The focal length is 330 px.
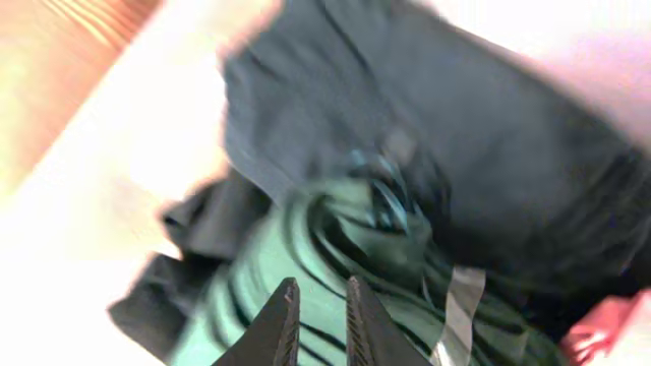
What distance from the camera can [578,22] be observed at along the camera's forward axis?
0.251m

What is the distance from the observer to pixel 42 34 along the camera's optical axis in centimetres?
38.3

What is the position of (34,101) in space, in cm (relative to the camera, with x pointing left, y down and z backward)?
(31.9, -8.9, -36.1)

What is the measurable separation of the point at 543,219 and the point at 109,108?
15.00 inches

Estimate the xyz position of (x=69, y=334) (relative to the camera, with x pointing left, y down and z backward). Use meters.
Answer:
(0.222, 0.135, -0.287)

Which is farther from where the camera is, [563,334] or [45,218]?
[45,218]

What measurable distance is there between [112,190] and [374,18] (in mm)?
282

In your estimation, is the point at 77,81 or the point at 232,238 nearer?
the point at 232,238

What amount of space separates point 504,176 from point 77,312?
35.3cm

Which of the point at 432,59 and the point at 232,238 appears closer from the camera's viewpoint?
the point at 432,59

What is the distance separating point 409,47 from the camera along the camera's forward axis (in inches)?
6.86

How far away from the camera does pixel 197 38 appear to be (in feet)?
1.083

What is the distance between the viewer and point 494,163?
0.160 m

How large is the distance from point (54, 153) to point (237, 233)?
0.272 meters

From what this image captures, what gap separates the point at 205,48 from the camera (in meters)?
0.325

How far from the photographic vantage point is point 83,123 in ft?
1.110

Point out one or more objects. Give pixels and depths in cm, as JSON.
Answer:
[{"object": "folded green garment", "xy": [254, 275], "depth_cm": 13.3}]

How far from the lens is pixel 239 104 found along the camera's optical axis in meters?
0.178
